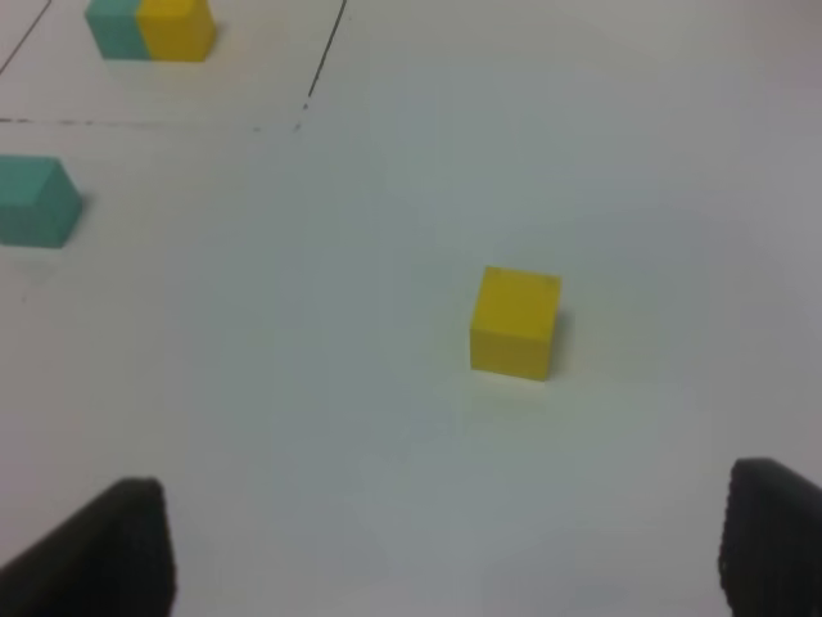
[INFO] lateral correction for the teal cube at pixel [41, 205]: Left
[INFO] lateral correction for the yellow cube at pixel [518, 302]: Right
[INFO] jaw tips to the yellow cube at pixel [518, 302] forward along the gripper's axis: 10.4 inches
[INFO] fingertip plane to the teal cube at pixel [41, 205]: 14.2 inches
